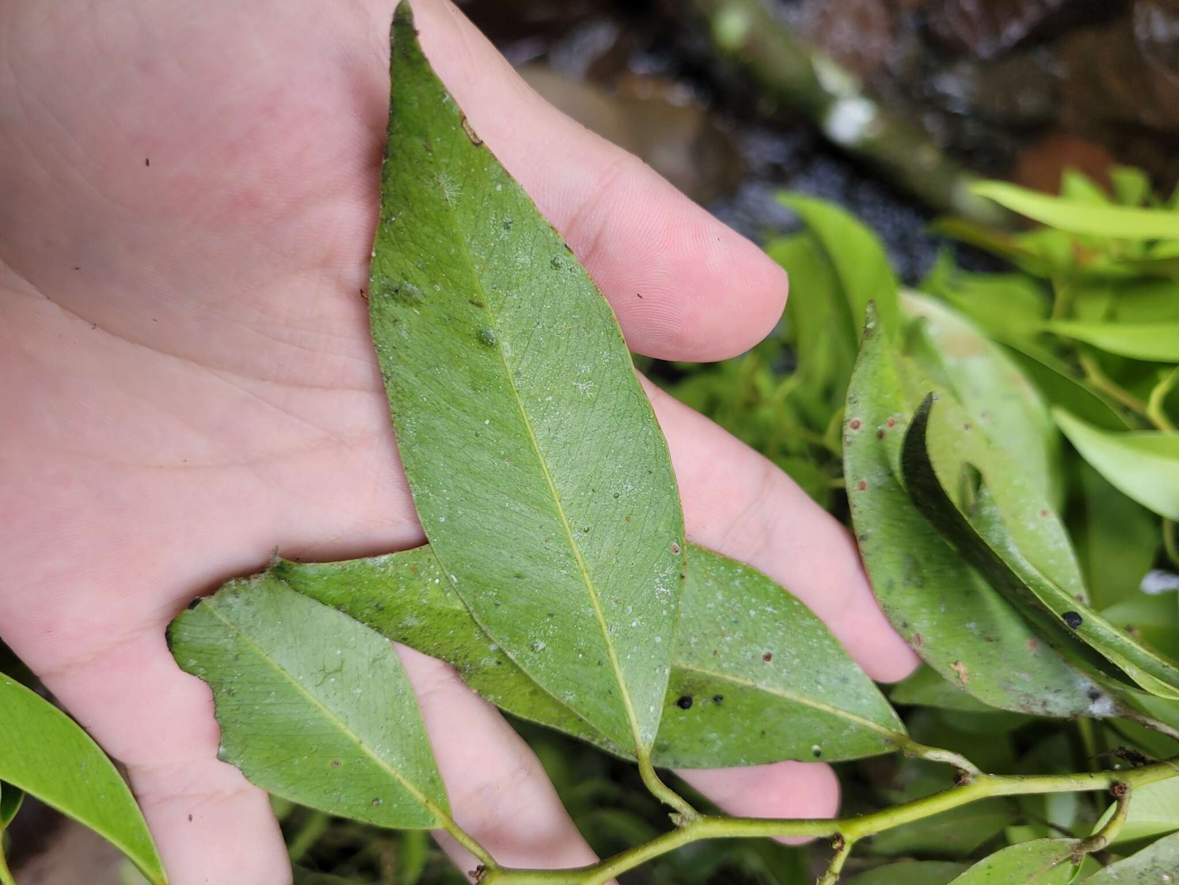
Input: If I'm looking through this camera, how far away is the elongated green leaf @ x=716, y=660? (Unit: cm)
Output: Somewhere near 16.6 cm.
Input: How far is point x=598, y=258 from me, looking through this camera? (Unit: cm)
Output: 16.3 cm.
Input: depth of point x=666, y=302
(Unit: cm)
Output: 16.6 cm, roughly.
